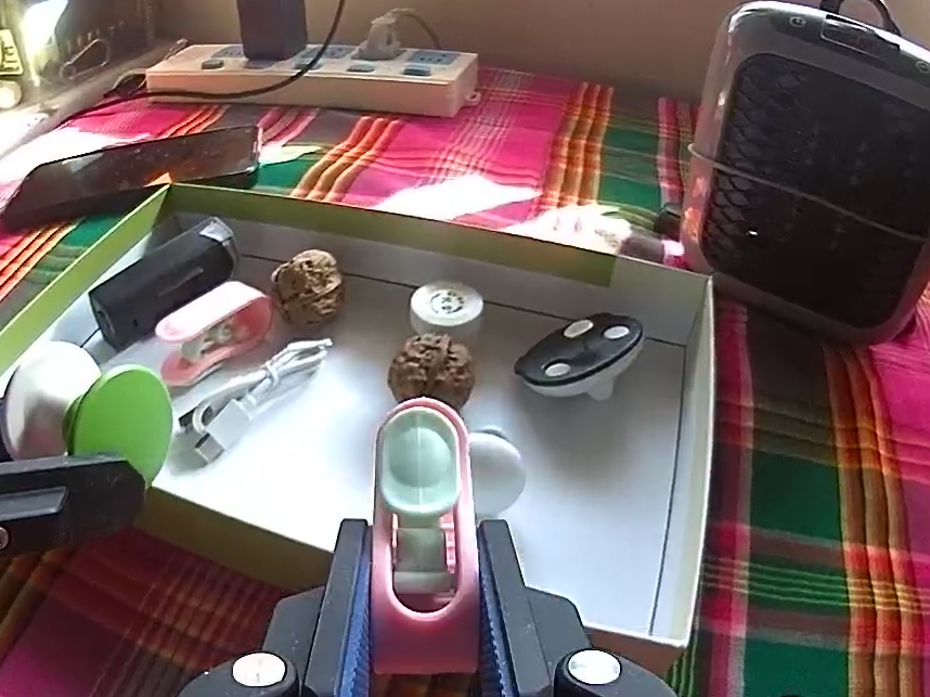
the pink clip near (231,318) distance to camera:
24.0cm
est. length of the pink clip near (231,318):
4.6cm
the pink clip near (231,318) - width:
2.5cm
